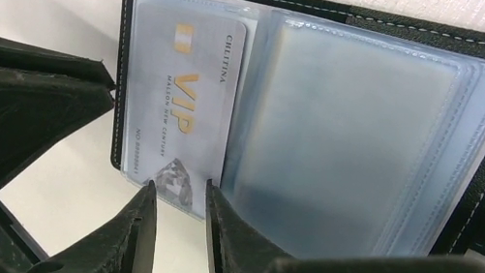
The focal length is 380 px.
Input: The pale silver-grey credit card seen at (186, 52) is where the wallet seen at (343, 123) has to end up. Which way does it move, left or right?
Output: left
Input: On the screen, to get to the pale silver-grey credit card seen at (186, 52), which vertical direction does the wallet seen at (343, 123) need to take?
Output: up
